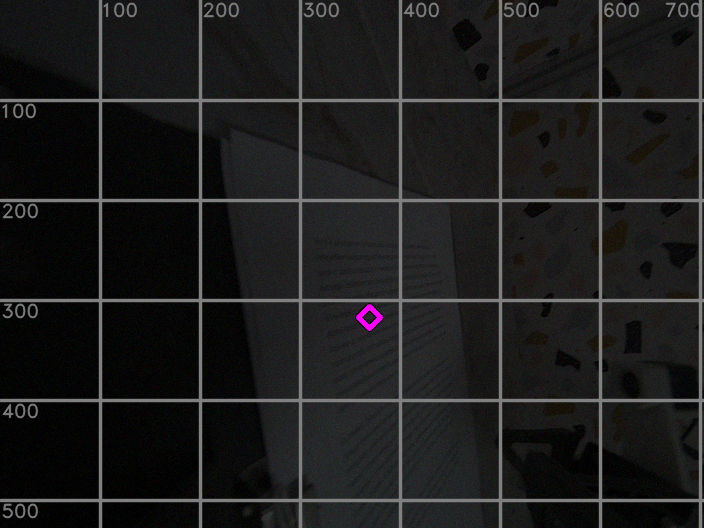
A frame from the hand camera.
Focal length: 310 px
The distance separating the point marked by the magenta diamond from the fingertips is 0.086 metres.
